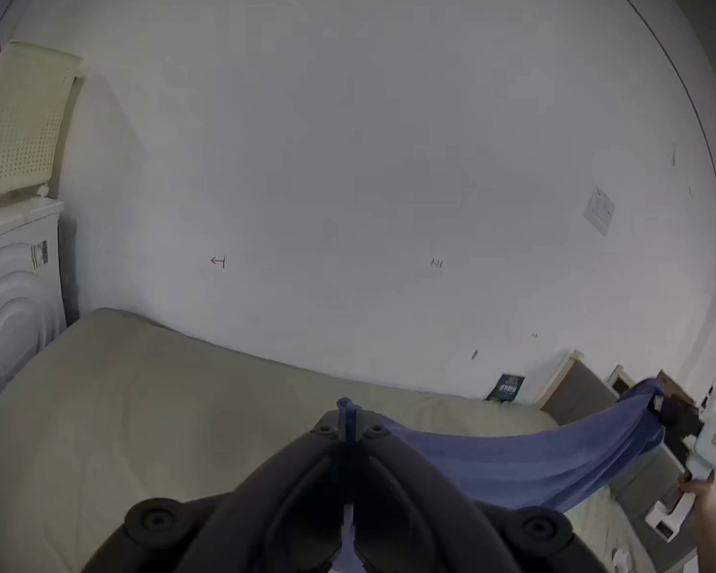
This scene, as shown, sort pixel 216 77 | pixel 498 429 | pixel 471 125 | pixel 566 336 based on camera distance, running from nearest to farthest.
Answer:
pixel 216 77
pixel 471 125
pixel 498 429
pixel 566 336

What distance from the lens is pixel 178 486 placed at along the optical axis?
1.135 feet

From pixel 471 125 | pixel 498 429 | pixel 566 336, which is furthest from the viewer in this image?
pixel 566 336

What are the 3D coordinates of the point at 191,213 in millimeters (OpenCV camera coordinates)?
(-492, -223, 696)

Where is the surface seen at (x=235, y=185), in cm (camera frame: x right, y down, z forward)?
(-34.2, -29.0, 68.7)

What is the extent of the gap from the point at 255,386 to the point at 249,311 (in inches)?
9.49

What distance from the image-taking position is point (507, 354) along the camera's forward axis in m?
1.03

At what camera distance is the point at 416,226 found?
793 millimetres

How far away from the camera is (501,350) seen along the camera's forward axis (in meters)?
1.02

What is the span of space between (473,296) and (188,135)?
1.05 metres

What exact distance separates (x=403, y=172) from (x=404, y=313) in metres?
0.45

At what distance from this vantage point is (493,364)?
1.03 meters

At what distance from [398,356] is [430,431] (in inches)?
11.43

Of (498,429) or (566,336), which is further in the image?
(566,336)

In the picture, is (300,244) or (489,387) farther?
(489,387)

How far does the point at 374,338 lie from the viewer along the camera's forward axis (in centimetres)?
91.0

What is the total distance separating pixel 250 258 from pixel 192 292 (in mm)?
238

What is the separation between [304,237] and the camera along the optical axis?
2.512 feet

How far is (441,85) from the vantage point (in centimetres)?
64.0

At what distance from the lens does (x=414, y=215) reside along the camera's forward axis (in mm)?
780

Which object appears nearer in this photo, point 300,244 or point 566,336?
point 300,244

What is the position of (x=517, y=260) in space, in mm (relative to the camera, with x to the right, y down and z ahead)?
(574, -99, 876)

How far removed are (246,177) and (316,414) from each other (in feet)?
2.27
